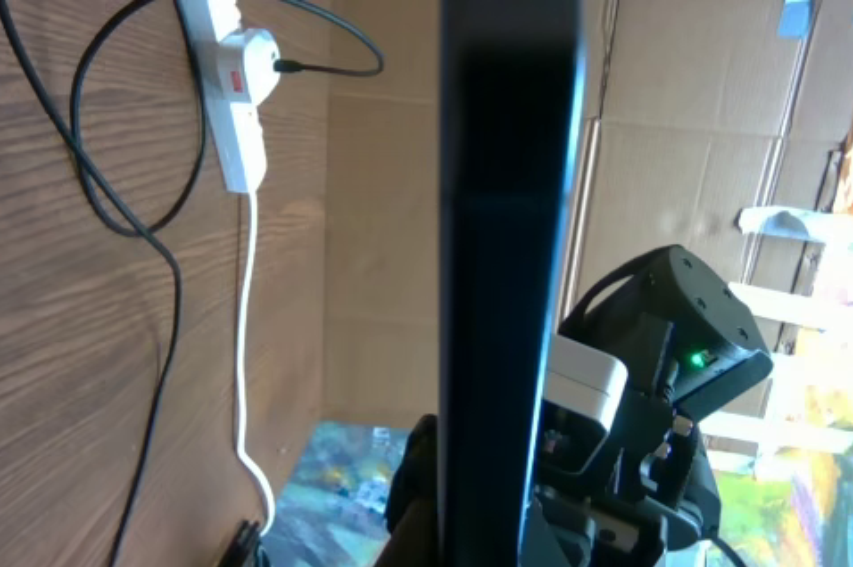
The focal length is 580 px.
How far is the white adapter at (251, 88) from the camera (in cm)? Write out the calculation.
Real size ~ 6.1 cm
Endpoints: (206, 99), (276, 82)
Size in the image = sqrt((276 - 206)**2 + (99 - 82)**2) = 72 px
Depth = focal length * real size / size in the image = 580 * 6.1 / 72 = 49.1 cm
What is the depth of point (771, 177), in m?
0.948
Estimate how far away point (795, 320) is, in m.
1.033
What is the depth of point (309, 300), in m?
0.932
